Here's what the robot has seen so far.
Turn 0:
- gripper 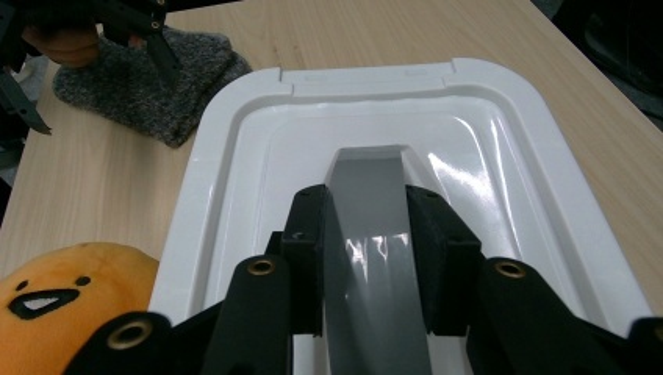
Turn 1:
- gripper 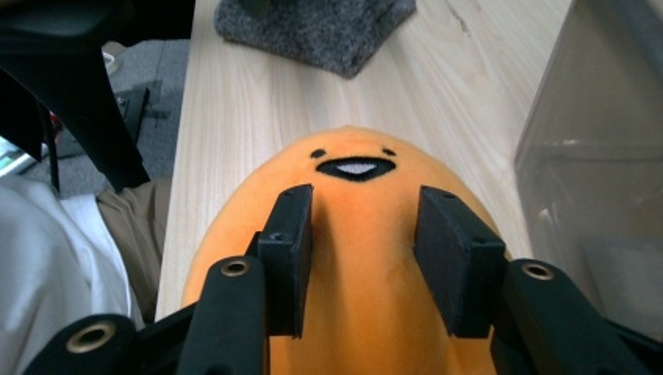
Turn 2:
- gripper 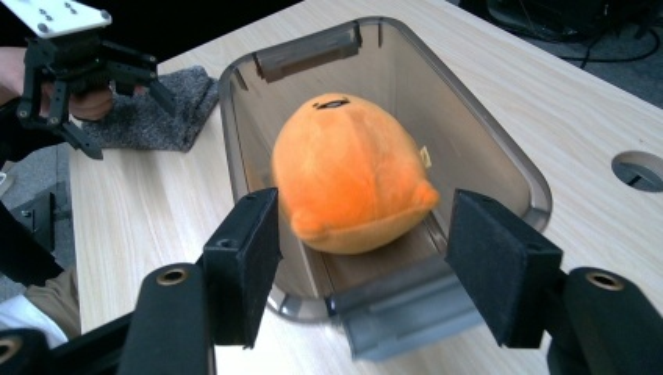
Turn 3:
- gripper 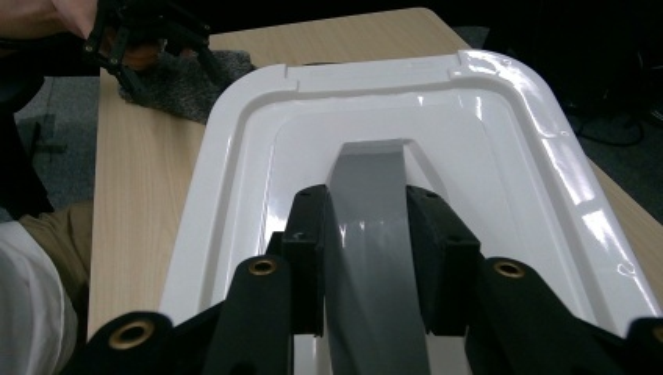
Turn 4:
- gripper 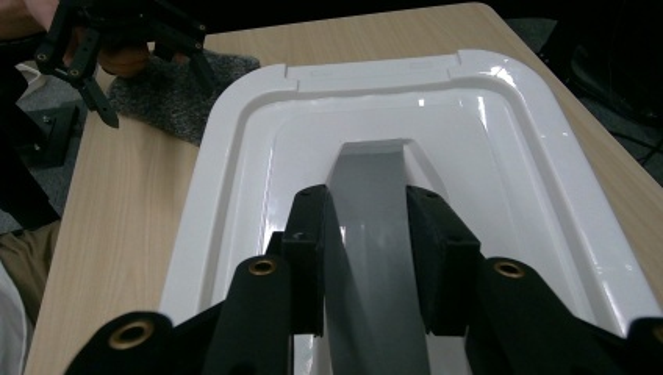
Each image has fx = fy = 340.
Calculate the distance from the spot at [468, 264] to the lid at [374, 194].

3.2 cm

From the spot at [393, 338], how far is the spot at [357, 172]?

5.0 cm

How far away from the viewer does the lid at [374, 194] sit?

9.4 cm

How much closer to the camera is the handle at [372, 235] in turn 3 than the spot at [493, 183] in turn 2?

12.7 cm

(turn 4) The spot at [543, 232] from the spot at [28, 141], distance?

158.1 cm

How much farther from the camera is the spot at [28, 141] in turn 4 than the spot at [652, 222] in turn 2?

91.0 cm

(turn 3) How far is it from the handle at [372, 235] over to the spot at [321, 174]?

7.2 cm

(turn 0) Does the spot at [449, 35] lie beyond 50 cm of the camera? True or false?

false

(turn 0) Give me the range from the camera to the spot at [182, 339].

6.2 cm

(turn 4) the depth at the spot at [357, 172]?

10.6 cm

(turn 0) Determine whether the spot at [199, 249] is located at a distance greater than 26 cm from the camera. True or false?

false

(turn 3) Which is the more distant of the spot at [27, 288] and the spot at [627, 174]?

the spot at [627, 174]

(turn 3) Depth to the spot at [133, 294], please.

31.5 cm

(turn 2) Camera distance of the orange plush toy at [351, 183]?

23.2 cm

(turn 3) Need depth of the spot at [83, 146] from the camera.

127.8 cm

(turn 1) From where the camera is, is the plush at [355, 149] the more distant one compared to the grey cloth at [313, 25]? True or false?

false

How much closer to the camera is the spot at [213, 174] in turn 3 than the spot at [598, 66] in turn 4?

125.0 cm

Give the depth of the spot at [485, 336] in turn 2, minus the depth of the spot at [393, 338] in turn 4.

18.0 cm

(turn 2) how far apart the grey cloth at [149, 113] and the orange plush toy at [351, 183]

32.8 cm

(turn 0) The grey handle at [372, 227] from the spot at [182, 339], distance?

4.9 cm

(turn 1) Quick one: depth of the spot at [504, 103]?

25.7 cm

